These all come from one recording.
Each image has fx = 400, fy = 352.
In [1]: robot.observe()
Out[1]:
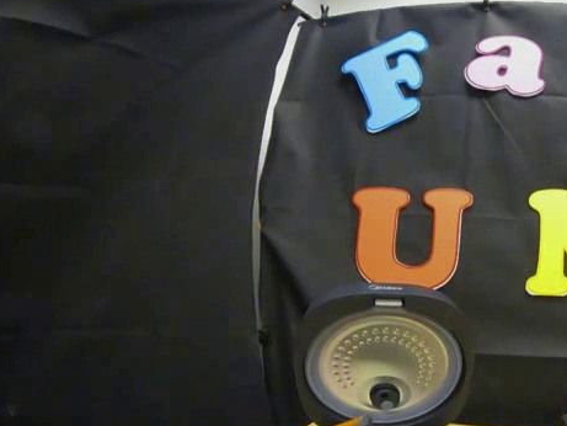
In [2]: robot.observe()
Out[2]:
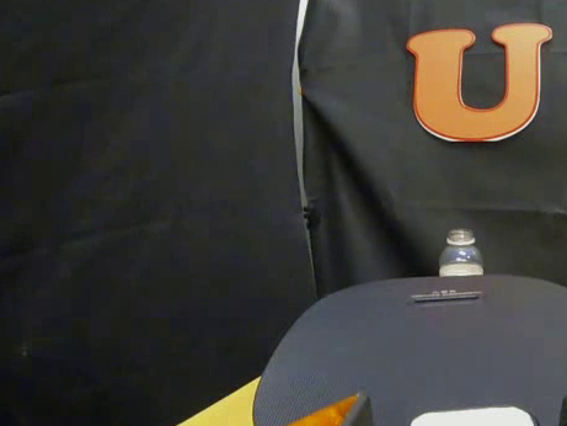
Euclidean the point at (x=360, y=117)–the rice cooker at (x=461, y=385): 766mm.
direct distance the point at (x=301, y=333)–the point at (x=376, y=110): 685mm.
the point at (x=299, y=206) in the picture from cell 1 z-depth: 1052mm.
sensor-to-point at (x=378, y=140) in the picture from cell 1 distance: 992mm.
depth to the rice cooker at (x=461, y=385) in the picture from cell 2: 151mm.
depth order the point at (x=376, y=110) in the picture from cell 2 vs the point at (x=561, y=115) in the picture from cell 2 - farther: The point at (x=376, y=110) in the picture from cell 2.
